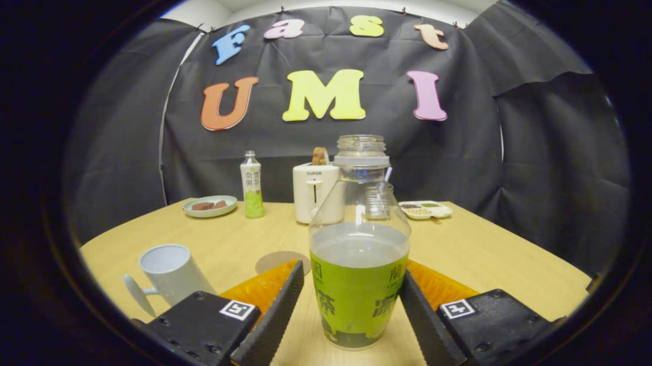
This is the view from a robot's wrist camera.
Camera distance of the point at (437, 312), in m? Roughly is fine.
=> approximately 0.06 m
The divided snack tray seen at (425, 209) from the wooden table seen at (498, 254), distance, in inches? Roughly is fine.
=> approximately 12 in
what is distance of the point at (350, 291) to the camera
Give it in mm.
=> approximately 91 mm
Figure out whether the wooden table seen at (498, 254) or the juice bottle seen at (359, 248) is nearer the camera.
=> the juice bottle
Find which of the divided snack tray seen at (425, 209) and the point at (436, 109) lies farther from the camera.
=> the point at (436, 109)
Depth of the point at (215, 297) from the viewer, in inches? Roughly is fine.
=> approximately 3 in
